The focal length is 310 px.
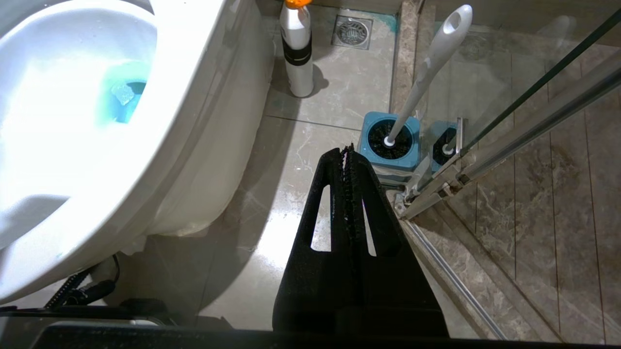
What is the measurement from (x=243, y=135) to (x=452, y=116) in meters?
0.434

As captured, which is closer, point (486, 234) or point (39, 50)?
point (39, 50)

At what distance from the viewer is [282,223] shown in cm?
67.7

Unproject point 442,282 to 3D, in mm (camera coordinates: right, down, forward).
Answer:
(253, 208, 604)

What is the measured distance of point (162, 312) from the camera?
0.619 metres

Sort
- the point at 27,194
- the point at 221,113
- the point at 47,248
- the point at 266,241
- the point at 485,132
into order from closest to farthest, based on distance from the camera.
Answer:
the point at 47,248 < the point at 485,132 < the point at 27,194 < the point at 221,113 < the point at 266,241

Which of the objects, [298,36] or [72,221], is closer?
[72,221]

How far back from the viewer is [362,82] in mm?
784

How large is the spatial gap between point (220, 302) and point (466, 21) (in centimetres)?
61.9

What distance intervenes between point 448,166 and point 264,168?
1.403ft

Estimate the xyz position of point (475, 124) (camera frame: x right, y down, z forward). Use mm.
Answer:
(178, -55, 339)

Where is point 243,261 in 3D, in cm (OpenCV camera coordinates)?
(-14.4, 17.9, 65.5)

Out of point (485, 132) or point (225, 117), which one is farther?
point (225, 117)

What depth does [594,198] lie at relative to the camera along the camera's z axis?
673mm

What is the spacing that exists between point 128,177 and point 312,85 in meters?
0.537

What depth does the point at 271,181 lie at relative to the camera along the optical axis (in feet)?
2.324

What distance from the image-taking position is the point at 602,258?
634mm

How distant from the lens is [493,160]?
306 millimetres

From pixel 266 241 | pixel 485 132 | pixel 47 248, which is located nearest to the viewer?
pixel 47 248

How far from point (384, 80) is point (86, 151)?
0.644 m

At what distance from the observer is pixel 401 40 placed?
0.768 meters

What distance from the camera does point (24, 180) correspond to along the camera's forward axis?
418 mm

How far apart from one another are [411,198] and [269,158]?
32.7 cm
